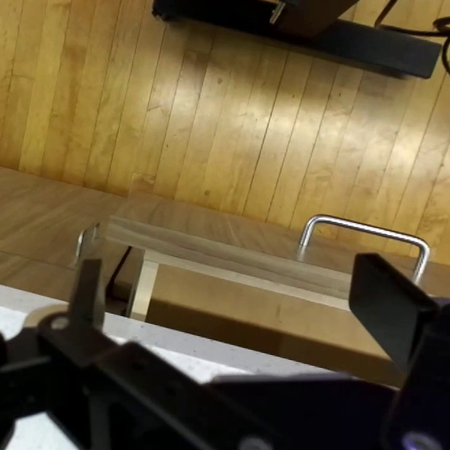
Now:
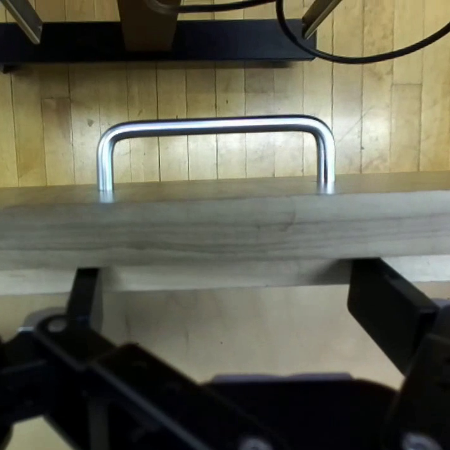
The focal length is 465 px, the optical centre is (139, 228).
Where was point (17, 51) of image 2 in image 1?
[181, 5]
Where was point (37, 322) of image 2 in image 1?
on the gripper
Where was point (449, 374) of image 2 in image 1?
on the gripper
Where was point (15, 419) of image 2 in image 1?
on the gripper
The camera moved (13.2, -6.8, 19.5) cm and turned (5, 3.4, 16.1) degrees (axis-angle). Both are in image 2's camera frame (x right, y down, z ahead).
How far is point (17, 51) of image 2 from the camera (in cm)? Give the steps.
In image 1: (181, 5)
Lens distortion: small
Corrected for the turn = (181, 5) rotated by (-5, -3.4, -16.1) degrees = (97, 54)
Disparity in x = 97 - 17 = 80 px
Pixels from centre = 97 - 139 = -42 px
Depth = (focal length * move right - pixels from centre * move ahead) / disparity = (465 * 13.2 - (-42) * 19.5) / 80 = (6138 - (-819)) / 80 = 6957 / 80 = 87.0 cm
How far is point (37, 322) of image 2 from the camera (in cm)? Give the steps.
In image 1: it moves with the camera, so can't triangulate
Depth by eye: about 11.7 cm
